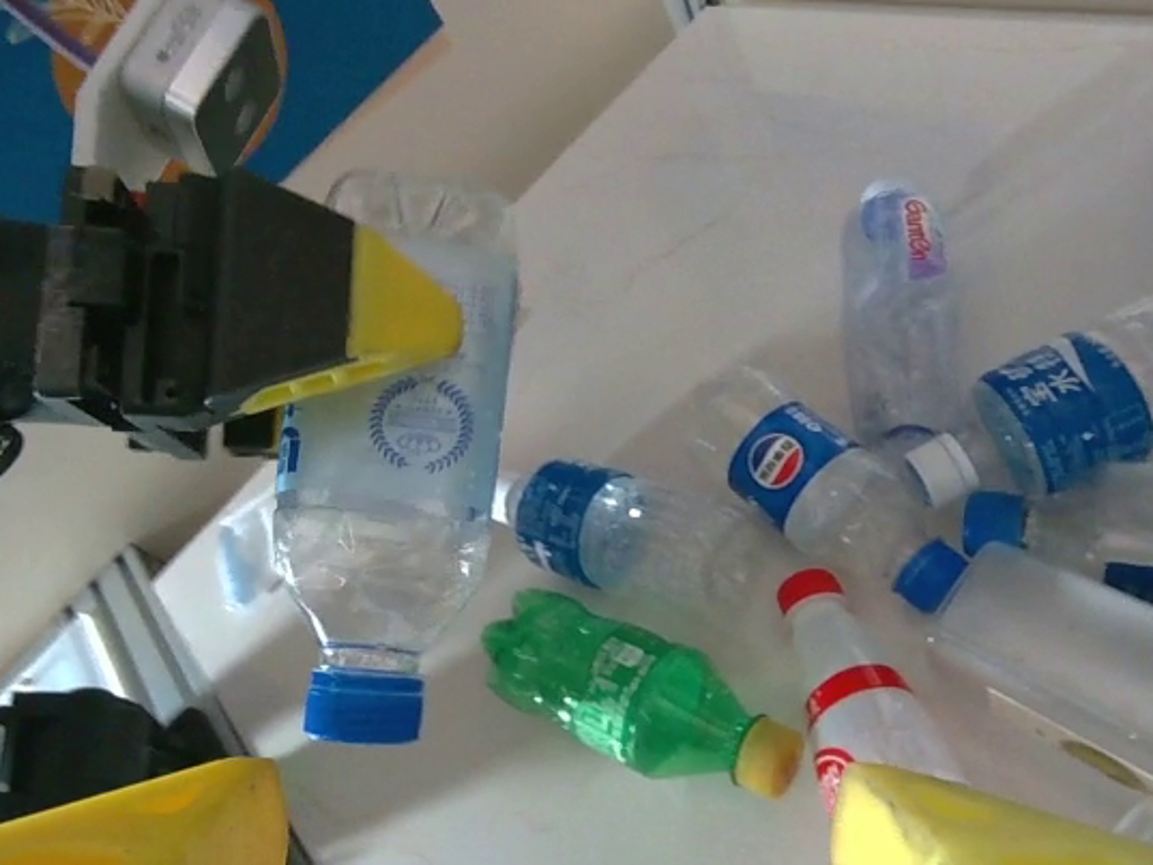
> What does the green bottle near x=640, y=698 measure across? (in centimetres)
5.5 cm.
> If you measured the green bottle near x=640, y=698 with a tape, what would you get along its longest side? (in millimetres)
160 mm.
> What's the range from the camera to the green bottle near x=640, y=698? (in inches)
14.4 in.
